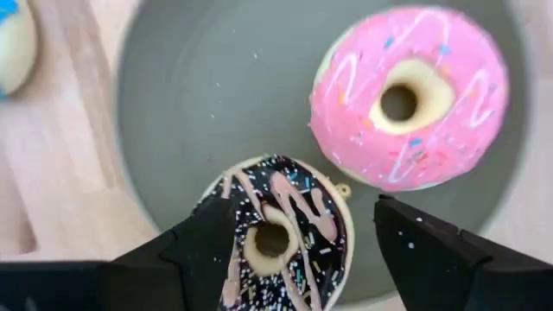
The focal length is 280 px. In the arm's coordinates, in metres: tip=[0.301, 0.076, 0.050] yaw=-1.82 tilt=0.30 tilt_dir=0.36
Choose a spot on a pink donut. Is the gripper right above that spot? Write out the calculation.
Pink donut: at (406, 96)
Where the gripper would land: (307, 194)
Gap right in the image ≈ 0.046 m
Gap up in the image ≈ 0.046 m
Image right, in the arm's axes = (cos(yaw), sin(yaw)) = (cos(-1.82), sin(-1.82)) = (-0.247, -0.969)
Image up, in the arm's axes = (-sin(yaw), cos(yaw)) = (0.969, -0.247)
Move = gap right × image right + gap up × image up = 0.046 × (-0.247, -0.969) + 0.046 × (0.969, -0.247) = (0.033, -0.056) m
Target = tip + move = (0.301, 0.076) + (0.033, -0.056) = (0.334, 0.020) m
Length of the move = √(0.033² + (-0.056)²) = 0.065 m
Lined up (within 0.02 m)? 0.065 ≥ 0.02, so no
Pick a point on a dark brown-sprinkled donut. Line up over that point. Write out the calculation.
Dark brown-sprinkled donut: at (275, 233)
Where the gripper would land: (307, 194)
Gap right in the image ≈ -0.014 m
Gap up in the image ≈ -0.020 m
Image right, in the arm's axes = (cos(yaw), sin(yaw)) = (cos(-1.82), sin(-1.82)) = (-0.247, -0.969)
Image up, in the arm's axes = (-sin(yaw), cos(yaw)) = (0.969, -0.247)
Move = gap right × image right + gap up × image up = -0.014 × (-0.247, -0.969) + (-0.020) × (0.969, -0.247) = (-0.016, 0.019) m
Target = tip + move = (0.301, 0.076) + (-0.016, 0.019) = (0.285, 0.095) m
Length of the move = √((-0.016)² + 0.019²) = 0.025 m
Already lined up (within 0.02 m)? 0.025 ≥ 0.02, so no
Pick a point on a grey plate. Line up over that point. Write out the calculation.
Grey plate: at (200, 96)
Where the gripper would land: (307, 194)
Gap right in the image ≈ -0.065 m
Gap up in the image ≈ 0.048 m
Image right, in the arm's axes = (cos(yaw), sin(yaw)) = (cos(-1.82), sin(-1.82)) = (-0.247, -0.969)
Image up, in the arm's axes = (-sin(yaw), cos(yaw)) = (0.969, -0.247)
Move = gap right × image right + gap up × image up = -0.065 × (-0.247, -0.969) + 0.048 × (0.969, -0.247) = (0.063, 0.051) m
Target = tip + move = (0.301, 0.076) + (0.063, 0.051) = (0.364, 0.127) m
Length of the move = √(0.063² + 0.051²) = 0.081 m
Already lined up (within 0.02 m)? 0.081 ≥ 0.02, so no
